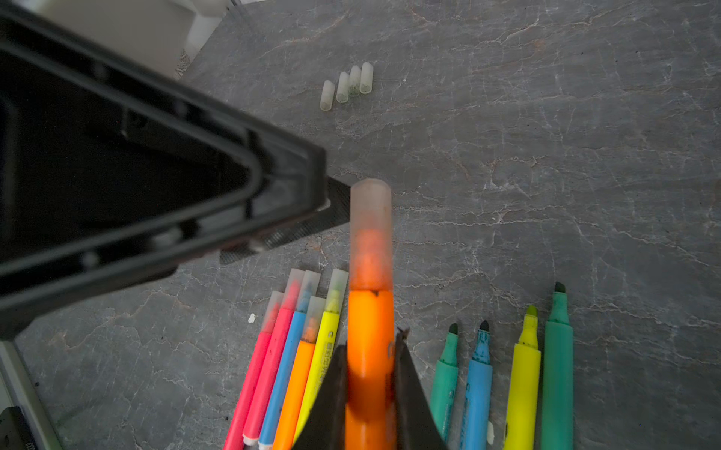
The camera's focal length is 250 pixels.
distance from camera to the surface at (169, 336)? Tell me briefly.
The camera sees the surface at (169, 336) at a depth of 11.3 inches.
distance from camera to the surface at (371, 54)? Tell me briefly.
The camera sees the surface at (371, 54) at a depth of 13.8 inches.
distance from camera to the orange pen at pixel (370, 330)? Tell me briefly.
The camera sees the orange pen at pixel (370, 330) at a depth of 3.0 inches.
distance from camera to the surface at (69, 52)? Tell me briefly.
The camera sees the surface at (69, 52) at a depth of 2.0 inches.
distance from camera to the surface at (427, 419)? Tell me briefly.
The camera sees the surface at (427, 419) at a depth of 2.6 inches.
distance from camera to the surface at (67, 399)? Tell me briefly.
The camera sees the surface at (67, 399) at a depth of 11.9 inches.
How far is the surface at (355, 336) from me, looking through this camera? Tell me briefly.
The surface at (355, 336) appears at a camera distance of 3.1 inches.
